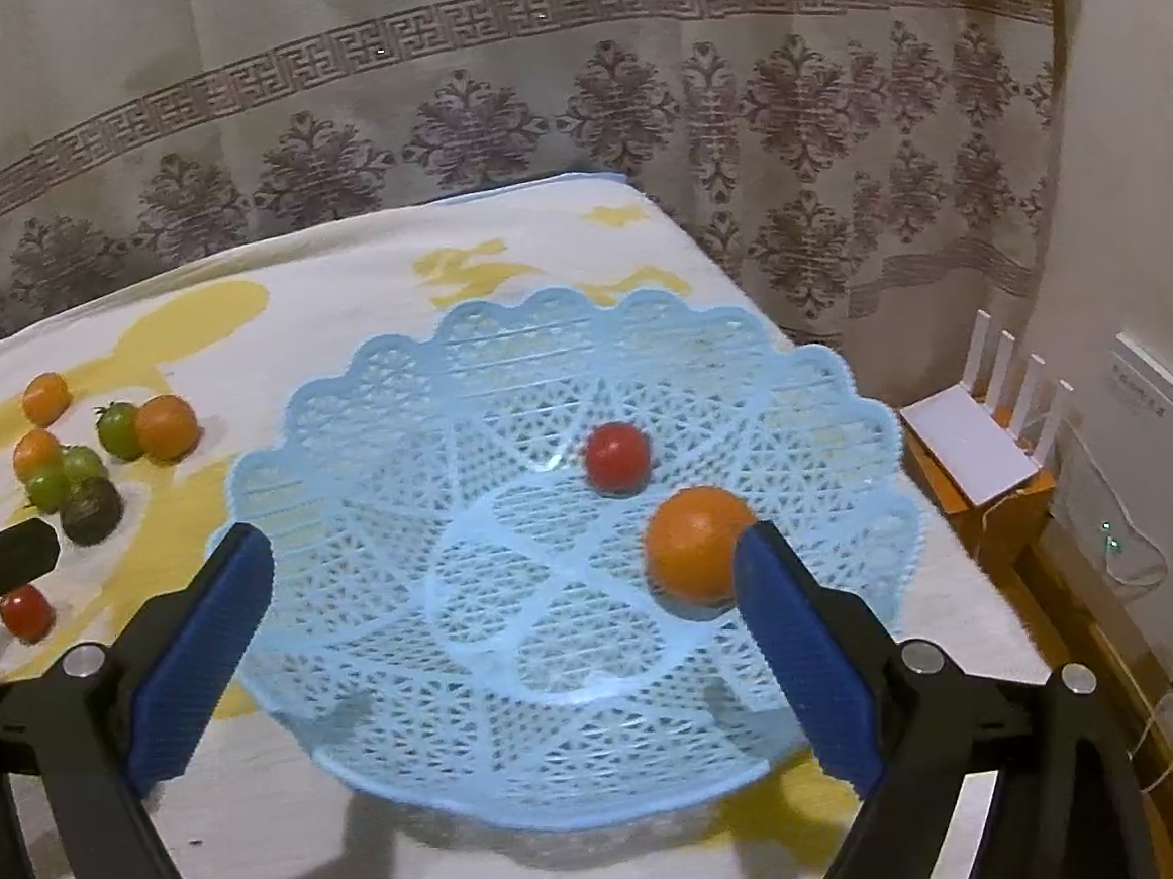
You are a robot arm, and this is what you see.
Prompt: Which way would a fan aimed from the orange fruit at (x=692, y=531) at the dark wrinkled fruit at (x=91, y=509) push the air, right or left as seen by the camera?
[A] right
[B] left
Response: B

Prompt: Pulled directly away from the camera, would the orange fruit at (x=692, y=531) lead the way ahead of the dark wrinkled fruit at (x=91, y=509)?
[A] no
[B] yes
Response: A

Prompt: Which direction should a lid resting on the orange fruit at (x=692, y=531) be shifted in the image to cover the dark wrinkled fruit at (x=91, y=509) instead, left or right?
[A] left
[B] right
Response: A

